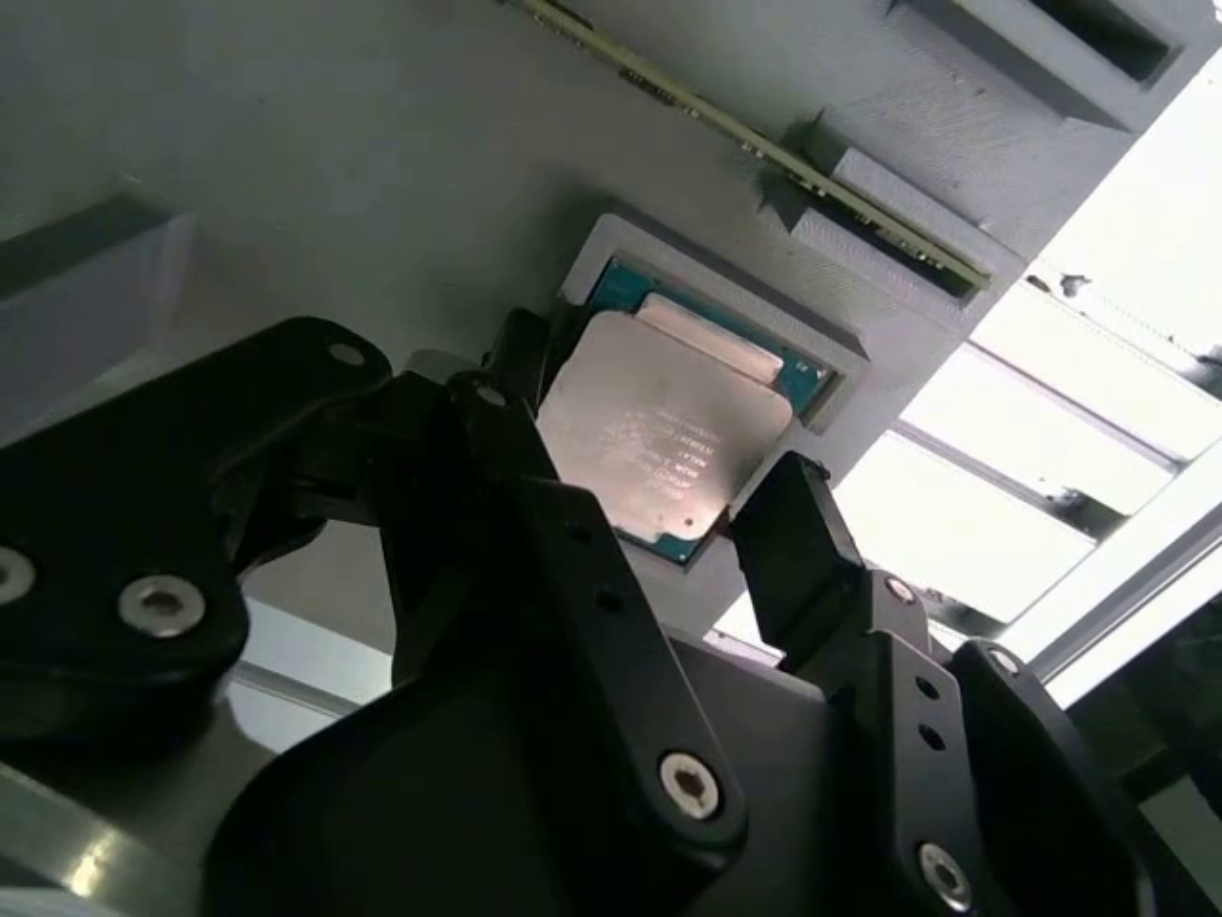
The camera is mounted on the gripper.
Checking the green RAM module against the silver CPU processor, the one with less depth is the green RAM module.
